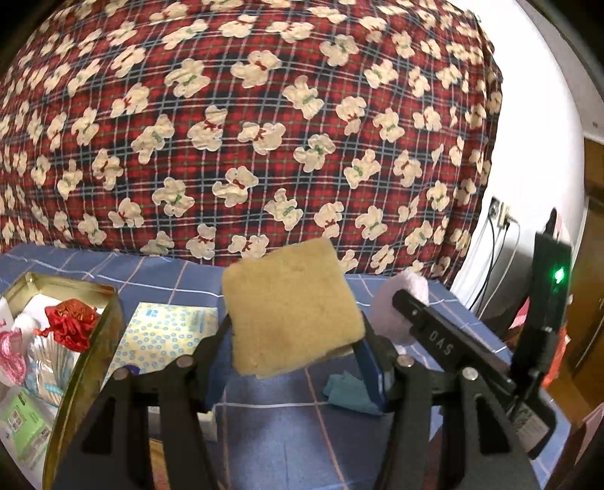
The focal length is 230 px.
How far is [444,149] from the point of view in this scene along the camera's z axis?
16.35 inches

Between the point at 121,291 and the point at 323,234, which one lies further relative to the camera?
the point at 323,234

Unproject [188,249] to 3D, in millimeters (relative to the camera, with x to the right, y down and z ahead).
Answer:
(-199, -16, 399)

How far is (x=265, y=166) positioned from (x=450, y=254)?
50.3cm

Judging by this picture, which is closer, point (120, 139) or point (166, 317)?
point (166, 317)

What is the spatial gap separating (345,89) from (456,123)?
31.7 cm

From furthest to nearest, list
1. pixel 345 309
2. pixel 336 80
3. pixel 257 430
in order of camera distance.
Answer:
pixel 336 80, pixel 257 430, pixel 345 309

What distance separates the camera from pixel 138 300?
0.892ft

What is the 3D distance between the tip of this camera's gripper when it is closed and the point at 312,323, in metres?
0.04

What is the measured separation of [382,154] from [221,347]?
439mm

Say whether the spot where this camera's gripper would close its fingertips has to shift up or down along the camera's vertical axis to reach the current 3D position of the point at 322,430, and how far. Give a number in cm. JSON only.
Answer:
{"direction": "down", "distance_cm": 12.3}

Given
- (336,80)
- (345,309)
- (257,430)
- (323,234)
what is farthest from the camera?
(323,234)

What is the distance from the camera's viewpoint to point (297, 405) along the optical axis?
19.0cm

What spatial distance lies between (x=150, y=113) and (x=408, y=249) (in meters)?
0.59

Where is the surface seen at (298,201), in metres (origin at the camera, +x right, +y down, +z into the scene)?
(0.006, -0.102, 0.408)

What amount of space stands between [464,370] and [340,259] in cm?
42.1

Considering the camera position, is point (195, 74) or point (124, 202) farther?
point (124, 202)

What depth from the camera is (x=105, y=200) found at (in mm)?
300

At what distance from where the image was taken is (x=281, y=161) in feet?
1.18

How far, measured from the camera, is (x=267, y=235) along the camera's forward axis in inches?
16.68

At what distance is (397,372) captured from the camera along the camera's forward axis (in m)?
0.07

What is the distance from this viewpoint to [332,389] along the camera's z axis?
202mm

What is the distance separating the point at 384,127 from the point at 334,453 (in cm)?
49.9

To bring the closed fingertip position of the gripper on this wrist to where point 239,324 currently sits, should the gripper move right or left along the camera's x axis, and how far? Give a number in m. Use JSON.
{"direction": "left", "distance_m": 0.025}

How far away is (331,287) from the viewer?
104 millimetres

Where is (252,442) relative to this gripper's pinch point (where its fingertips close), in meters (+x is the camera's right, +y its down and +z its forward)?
(-0.035, 0.119, 0.013)

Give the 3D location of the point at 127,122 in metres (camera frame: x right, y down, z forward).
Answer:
(-0.272, -0.219, 0.250)
